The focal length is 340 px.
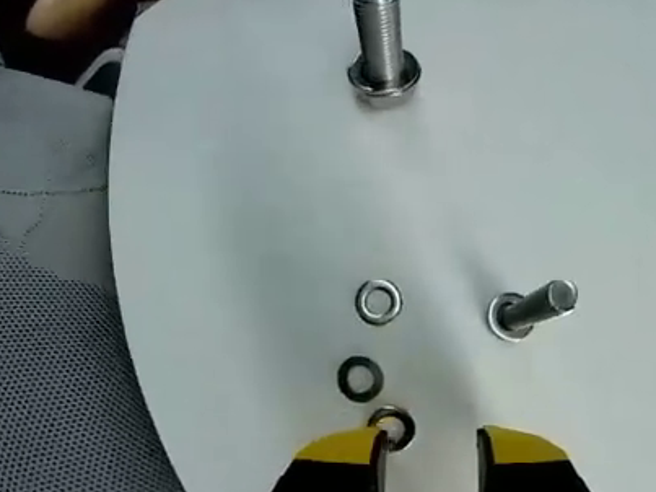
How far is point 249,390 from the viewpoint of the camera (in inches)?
5.61

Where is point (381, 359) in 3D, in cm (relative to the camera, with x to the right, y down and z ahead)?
(2.1, 4.5, 13.1)

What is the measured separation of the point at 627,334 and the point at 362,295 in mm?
121

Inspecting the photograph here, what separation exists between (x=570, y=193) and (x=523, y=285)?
53 millimetres

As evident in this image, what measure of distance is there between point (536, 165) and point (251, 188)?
141 mm

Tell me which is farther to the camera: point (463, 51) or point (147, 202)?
point (147, 202)

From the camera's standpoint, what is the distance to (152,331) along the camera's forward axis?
0.167 metres

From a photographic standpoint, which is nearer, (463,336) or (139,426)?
(463,336)

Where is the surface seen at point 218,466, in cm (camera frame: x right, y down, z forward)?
(-6.0, 10.2, 13.6)

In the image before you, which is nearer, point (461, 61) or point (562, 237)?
point (562, 237)

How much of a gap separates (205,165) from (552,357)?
0.201 m

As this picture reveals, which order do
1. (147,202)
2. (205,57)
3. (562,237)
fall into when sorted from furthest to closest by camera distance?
(205,57)
(147,202)
(562,237)

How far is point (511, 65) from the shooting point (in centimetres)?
15.9

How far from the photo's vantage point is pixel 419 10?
0.190 meters

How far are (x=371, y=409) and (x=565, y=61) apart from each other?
22.4 centimetres

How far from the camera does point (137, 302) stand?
0.175 metres

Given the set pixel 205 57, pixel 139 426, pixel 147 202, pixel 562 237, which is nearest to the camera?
pixel 562 237

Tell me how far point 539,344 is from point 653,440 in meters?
0.083

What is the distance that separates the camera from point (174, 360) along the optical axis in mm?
158

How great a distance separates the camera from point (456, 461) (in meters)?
0.110

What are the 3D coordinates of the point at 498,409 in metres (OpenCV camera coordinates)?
(0.065, 0.065, 0.112)

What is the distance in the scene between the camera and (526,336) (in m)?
0.117

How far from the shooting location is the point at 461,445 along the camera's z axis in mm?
112
